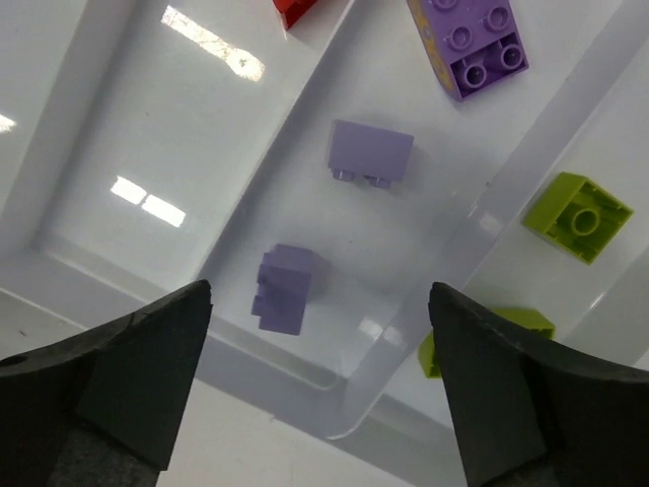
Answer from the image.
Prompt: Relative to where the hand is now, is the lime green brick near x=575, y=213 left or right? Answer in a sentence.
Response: To center on the lime green brick near x=575, y=213, the arm must translate right.

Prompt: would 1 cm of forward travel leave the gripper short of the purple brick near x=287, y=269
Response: Yes

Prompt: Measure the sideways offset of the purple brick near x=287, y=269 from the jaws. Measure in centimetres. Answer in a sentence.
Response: For the fingers to line up with the purple brick near x=287, y=269, the hand should shift 1.4 cm to the left.

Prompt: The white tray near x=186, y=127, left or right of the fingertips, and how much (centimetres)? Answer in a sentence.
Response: Seen from the wrist camera, the white tray near x=186, y=127 is offset from the fingertips by 6.3 cm to the left.

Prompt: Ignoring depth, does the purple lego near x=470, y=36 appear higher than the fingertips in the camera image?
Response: Yes.

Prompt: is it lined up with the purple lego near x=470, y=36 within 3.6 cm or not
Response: No

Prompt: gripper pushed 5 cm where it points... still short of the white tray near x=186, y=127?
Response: Yes

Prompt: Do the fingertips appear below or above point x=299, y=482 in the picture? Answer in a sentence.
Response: In the picture, the fingertips are above point x=299, y=482.

